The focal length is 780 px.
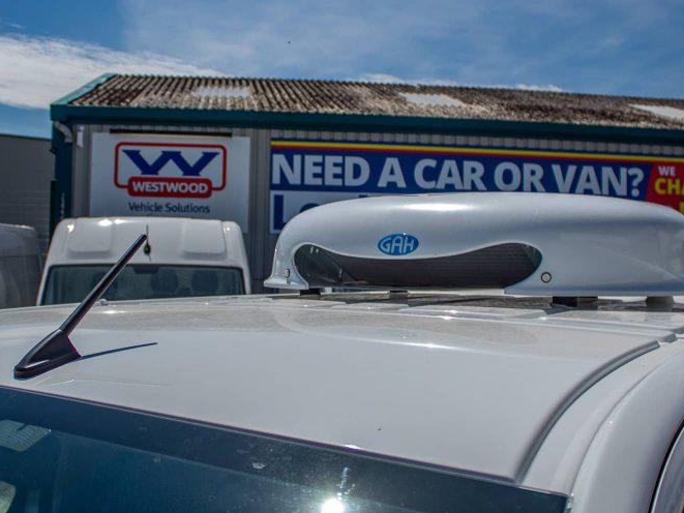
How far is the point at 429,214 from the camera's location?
2.64 meters

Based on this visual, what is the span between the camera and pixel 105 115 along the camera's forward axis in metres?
12.2

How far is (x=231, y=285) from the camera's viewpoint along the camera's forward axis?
726cm

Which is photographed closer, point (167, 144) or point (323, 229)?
point (323, 229)

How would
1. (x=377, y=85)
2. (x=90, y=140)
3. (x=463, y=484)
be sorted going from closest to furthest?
(x=463, y=484), (x=90, y=140), (x=377, y=85)

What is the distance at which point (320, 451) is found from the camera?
120 centimetres

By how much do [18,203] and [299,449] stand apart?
71.2 feet

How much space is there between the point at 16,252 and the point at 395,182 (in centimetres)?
625

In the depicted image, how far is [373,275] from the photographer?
9.62ft

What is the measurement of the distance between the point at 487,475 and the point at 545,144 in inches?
516

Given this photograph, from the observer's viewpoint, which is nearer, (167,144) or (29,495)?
(29,495)

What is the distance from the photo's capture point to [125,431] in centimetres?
135

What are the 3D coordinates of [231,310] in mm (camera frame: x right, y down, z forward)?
(-339, 166, 2376)

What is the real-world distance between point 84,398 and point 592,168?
1332 centimetres

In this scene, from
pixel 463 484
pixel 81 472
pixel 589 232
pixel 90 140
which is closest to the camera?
pixel 463 484

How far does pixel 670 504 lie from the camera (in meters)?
1.10

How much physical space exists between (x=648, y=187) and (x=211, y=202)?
764cm

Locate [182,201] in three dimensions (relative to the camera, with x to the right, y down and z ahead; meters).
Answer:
(-2.56, -0.89, 12.42)

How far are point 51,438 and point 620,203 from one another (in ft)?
6.49

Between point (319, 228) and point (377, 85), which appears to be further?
point (377, 85)

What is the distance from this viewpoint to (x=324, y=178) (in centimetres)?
1274

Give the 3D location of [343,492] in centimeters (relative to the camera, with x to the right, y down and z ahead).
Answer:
(0, 35, 117)

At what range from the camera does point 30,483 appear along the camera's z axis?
5.52 ft
